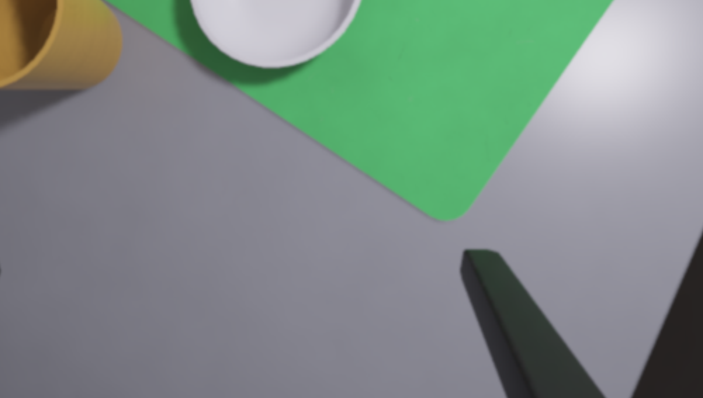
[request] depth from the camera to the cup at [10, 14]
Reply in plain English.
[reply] The range from the camera to the cup at [10, 14] is 34.2cm.
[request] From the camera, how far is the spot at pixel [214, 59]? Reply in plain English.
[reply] Looking through the camera, the spot at pixel [214, 59] is about 36.5cm away.
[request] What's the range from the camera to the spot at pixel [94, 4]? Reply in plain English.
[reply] The estimated depth of the spot at pixel [94, 4] from the camera is 32.4cm.
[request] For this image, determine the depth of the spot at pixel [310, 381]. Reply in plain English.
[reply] The spot at pixel [310, 381] sits 36.9cm from the camera.
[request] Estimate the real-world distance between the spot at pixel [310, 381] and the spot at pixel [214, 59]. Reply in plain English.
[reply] In the real scene, the spot at pixel [310, 381] and the spot at pixel [214, 59] are separated by 20.5cm, point to point.
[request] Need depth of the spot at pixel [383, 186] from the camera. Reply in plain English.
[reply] The z-distance from the camera to the spot at pixel [383, 186] is 36.2cm.
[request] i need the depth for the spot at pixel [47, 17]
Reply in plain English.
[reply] Measured from the camera, the spot at pixel [47, 17] is 36.8cm away.
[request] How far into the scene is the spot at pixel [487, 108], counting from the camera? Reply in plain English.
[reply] Along the camera's viewing axis, the spot at pixel [487, 108] is 35.4cm out.
